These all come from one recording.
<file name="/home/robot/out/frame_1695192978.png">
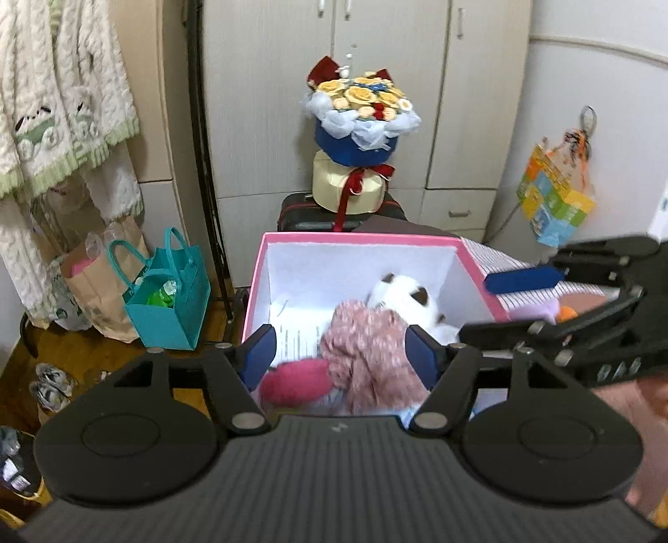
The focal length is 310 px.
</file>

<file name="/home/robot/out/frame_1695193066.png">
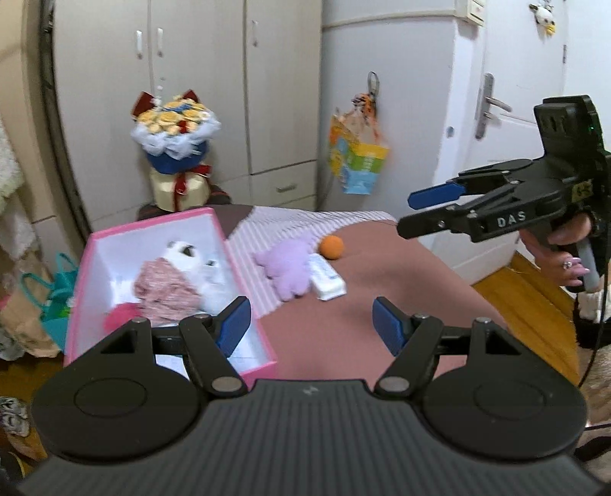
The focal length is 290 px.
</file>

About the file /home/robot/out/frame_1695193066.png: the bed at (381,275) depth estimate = 468 millimetres
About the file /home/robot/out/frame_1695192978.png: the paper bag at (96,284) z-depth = 695 millimetres
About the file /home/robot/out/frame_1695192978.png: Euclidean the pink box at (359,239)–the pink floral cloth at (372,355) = 114 millimetres
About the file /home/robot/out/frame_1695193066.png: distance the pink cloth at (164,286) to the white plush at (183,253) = 77 millimetres
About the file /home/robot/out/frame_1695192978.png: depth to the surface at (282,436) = 53 millimetres
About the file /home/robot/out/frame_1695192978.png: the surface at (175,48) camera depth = 733 millimetres
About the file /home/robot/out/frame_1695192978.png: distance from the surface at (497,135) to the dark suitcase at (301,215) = 755 millimetres
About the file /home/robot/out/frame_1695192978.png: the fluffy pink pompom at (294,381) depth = 235 millimetres
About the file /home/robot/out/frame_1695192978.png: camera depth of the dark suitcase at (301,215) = 805 millimetres
